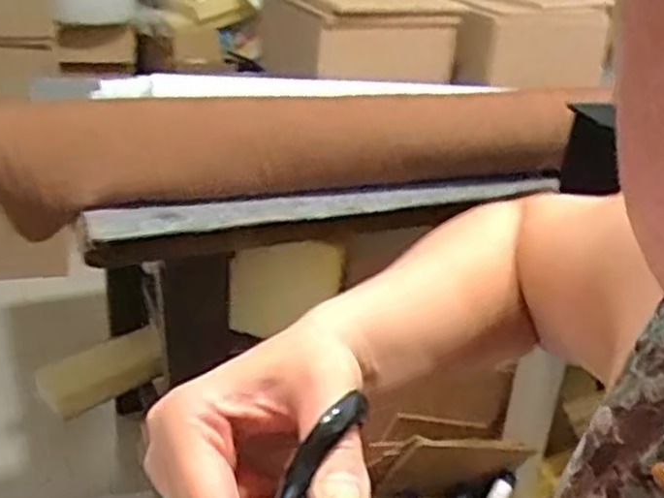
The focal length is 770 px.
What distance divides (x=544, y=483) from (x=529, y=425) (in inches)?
4.92

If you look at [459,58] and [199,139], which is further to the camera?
[459,58]

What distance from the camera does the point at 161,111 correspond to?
3.141 feet

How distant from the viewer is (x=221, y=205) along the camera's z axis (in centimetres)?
95.6

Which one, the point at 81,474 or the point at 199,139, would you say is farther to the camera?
the point at 81,474

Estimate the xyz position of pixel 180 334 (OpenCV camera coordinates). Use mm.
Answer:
(-240, 136, 1220)

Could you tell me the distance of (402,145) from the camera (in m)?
1.069

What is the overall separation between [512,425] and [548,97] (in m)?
0.512

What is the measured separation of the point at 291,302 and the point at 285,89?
0.352 m

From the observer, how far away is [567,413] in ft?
4.453

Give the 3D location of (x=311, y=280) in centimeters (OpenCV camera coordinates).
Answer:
(-3.3, 5.1, 125.6)

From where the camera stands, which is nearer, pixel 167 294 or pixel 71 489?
pixel 167 294

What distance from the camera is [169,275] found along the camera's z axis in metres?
1.094

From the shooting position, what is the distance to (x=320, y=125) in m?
1.005

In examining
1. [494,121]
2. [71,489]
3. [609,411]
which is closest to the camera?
[609,411]

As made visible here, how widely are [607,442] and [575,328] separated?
0.347 feet

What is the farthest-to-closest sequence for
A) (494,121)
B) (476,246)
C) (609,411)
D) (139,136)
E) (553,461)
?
(553,461)
(494,121)
(139,136)
(476,246)
(609,411)

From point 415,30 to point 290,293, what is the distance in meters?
0.525

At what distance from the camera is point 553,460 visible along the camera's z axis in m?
1.306

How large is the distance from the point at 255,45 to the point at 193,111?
1.360 metres

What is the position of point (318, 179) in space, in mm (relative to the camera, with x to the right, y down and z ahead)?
(-19, -95, 1064)

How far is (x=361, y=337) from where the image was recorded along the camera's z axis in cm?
34.7

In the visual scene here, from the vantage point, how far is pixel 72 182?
997mm
